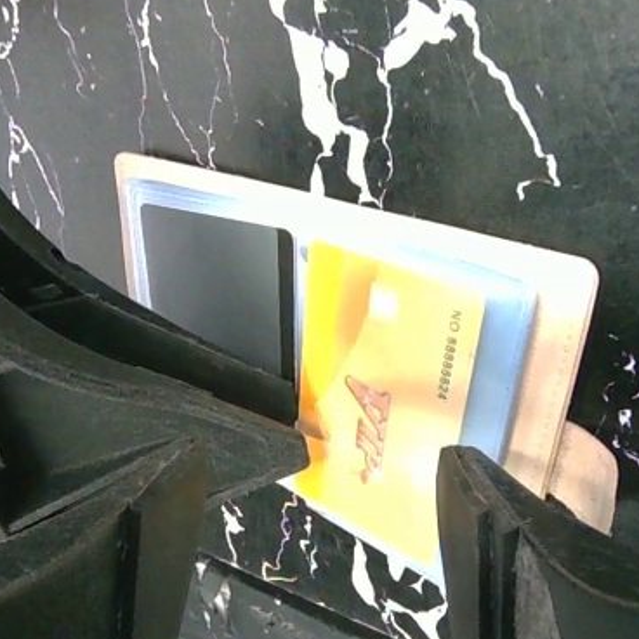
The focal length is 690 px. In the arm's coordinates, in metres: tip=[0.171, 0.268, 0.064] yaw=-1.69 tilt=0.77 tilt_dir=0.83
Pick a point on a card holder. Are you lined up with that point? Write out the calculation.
Card holder: pixel (565, 356)
Going straight down, the gripper lands at: (422, 387)
Offset right in the picture ≈ 0.033 m
Offset up in the picture ≈ 0.016 m
Picture right, in the arm's axes = (cos(yaw), sin(yaw)) = (cos(-1.69), sin(-1.69)) = (-0.119, -0.993)
Picture up, in the arm's axes = (-sin(yaw), cos(yaw)) = (0.993, -0.119)
Move = offset right * picture right + offset up * picture up = 0.033 * (-0.119, -0.993) + 0.016 * (0.993, -0.119) = (0.012, -0.035) m
Goal = tip + move = (0.171, 0.268) + (0.012, -0.035) = (0.183, 0.233) m
Length of the move = sqrt(0.012^2 + (-0.035)^2) = 0.037 m
Lined up (within 0.02 m)? 0.037 >= 0.02, so no
